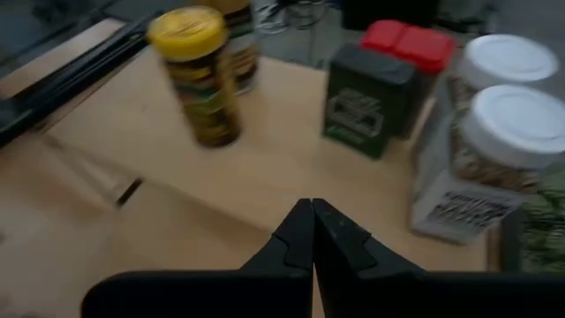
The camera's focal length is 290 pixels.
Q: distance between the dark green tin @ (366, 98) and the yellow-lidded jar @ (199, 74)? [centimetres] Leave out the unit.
12.2
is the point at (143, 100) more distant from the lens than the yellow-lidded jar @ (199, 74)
Yes.
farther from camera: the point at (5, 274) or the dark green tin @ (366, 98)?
point at (5, 274)
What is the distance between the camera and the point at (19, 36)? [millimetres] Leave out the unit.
2116
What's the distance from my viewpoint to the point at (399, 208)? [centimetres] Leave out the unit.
22.5
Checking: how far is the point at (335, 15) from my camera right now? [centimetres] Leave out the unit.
223.7
